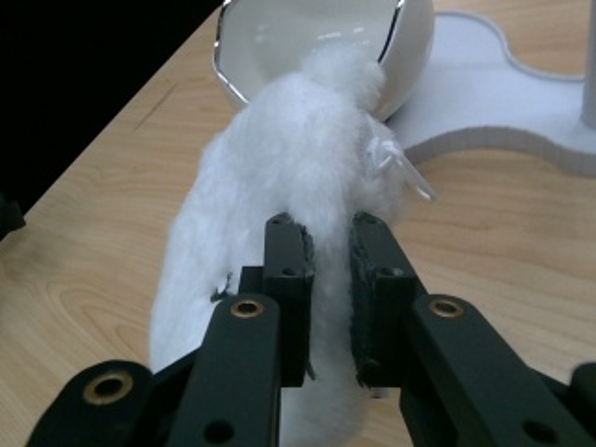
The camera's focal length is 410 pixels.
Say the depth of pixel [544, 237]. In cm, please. ~19.1 cm
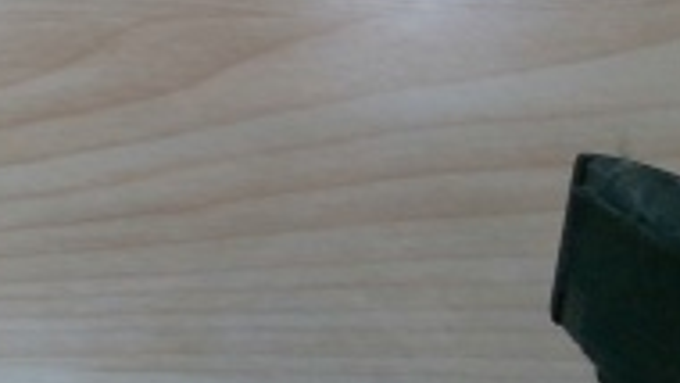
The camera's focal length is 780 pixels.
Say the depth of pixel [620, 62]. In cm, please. ~16.9 cm
